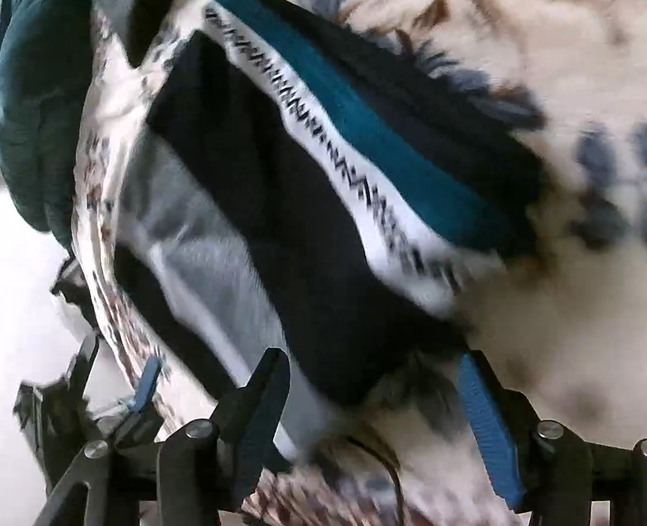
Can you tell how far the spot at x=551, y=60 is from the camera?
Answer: 107 mm
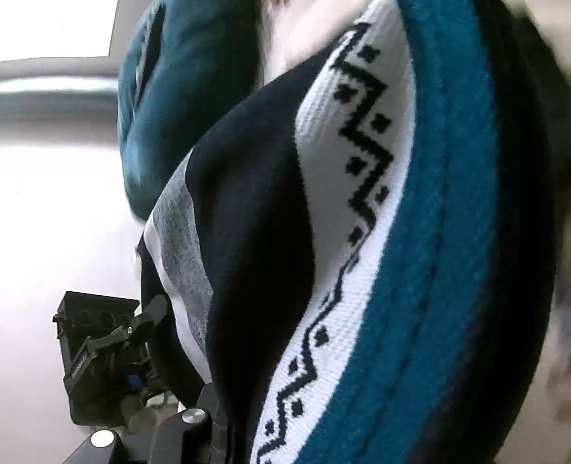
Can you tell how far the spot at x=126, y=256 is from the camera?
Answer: 1705 mm
